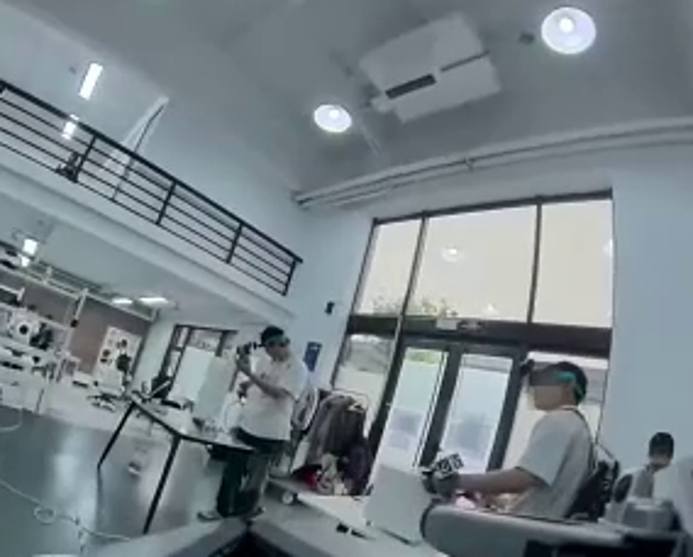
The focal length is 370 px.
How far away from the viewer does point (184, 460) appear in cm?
387.2

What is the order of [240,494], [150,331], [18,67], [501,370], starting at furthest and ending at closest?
[150,331] → [18,67] → [501,370] → [240,494]

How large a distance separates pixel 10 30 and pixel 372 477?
8830mm

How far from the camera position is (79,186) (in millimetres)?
3516

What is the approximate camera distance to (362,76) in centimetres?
514.7

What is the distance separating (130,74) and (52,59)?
7.167 feet

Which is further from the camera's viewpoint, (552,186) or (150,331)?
(150,331)

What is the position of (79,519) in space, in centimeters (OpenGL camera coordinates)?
(-152.7, -143.0, -150.4)

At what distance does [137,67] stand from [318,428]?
546.1 cm

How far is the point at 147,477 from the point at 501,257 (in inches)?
184.80

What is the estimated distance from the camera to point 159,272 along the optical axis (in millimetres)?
4725

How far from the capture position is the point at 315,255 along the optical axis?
613.7 centimetres

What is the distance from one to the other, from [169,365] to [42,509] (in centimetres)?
607.2

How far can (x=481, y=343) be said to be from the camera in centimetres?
435.3

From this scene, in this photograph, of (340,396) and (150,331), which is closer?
(340,396)

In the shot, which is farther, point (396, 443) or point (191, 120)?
point (191, 120)

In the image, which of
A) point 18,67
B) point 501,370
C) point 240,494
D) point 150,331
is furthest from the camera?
point 150,331

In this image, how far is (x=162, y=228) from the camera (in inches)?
170.25

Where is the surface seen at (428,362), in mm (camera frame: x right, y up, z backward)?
(1039, -1021, -4616)

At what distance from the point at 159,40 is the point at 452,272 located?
16.803 ft

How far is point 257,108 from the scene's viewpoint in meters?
5.63

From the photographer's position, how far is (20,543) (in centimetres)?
100.7

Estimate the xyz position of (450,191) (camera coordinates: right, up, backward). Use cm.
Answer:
(142.4, 118.1, -518.8)
